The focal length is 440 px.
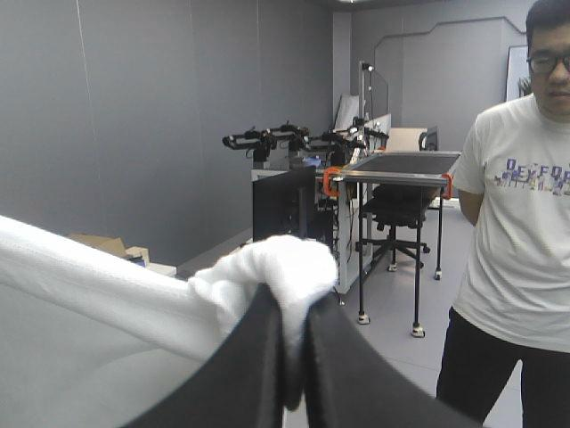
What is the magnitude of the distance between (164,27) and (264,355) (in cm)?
299.1

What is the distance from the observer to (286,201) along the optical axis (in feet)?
7.776

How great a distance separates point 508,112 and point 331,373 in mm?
1124

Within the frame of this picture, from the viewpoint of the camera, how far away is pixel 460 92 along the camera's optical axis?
4.977 metres

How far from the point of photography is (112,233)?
2542 mm

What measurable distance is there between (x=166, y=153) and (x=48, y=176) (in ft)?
2.680

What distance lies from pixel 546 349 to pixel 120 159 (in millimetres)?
2232

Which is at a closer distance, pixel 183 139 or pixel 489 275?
pixel 489 275

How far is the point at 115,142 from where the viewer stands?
249.8cm

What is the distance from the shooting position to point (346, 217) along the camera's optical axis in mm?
2939

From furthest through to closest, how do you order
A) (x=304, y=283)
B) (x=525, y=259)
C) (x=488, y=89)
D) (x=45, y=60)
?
(x=488, y=89) → (x=45, y=60) → (x=525, y=259) → (x=304, y=283)

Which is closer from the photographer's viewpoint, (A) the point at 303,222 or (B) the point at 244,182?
(A) the point at 303,222

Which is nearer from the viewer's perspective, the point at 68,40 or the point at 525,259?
the point at 525,259

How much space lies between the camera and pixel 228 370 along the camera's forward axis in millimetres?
76

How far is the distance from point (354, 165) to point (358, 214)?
1.481 ft

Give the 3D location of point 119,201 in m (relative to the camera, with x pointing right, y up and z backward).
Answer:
(-0.954, -0.044, -2.568)

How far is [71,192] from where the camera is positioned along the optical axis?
228.7cm

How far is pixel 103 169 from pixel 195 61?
1.063 m

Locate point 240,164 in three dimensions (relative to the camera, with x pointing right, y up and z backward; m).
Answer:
(-0.365, 0.242, -3.658)

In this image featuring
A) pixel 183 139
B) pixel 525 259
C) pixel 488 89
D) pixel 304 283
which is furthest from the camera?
pixel 488 89

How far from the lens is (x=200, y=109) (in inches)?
123.62

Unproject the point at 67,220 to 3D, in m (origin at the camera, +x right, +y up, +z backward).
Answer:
(-1.115, -0.140, -2.282)

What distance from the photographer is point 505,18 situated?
468.0cm
